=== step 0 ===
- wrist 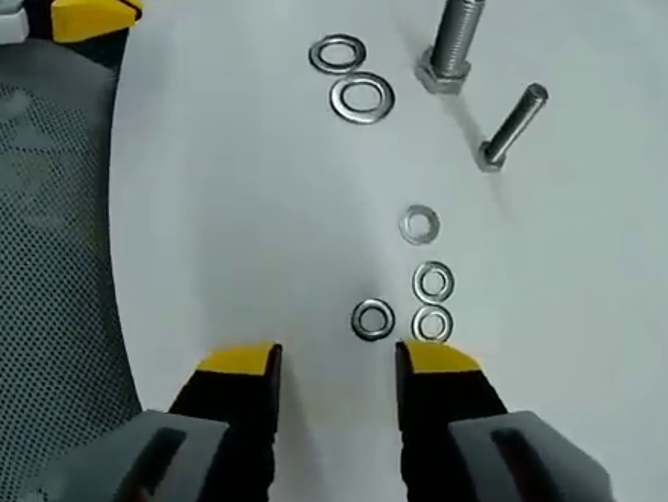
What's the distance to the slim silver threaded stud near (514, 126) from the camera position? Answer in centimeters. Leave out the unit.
11.4
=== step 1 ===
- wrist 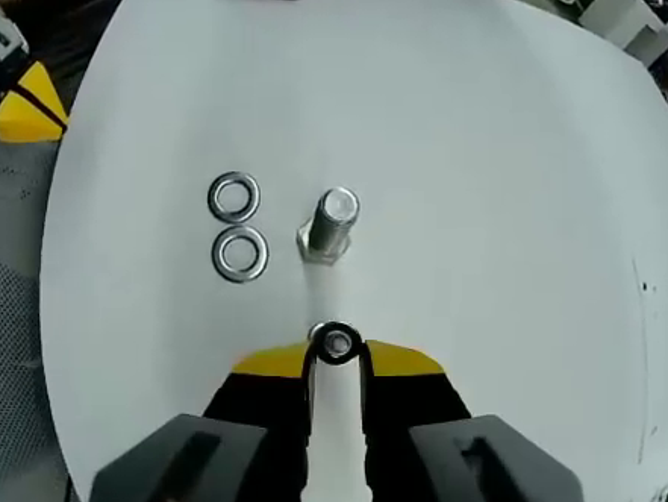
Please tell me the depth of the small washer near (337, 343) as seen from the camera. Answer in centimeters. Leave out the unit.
13.2
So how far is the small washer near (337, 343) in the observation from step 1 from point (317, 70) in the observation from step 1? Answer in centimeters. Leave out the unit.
22.0
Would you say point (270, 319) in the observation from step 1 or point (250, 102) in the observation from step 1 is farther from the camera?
point (250, 102) in the observation from step 1
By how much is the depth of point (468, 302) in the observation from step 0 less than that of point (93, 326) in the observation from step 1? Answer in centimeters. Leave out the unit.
2.6
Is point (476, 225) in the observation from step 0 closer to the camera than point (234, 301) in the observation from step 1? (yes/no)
yes
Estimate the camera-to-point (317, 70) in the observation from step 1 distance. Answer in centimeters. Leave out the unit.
23.9
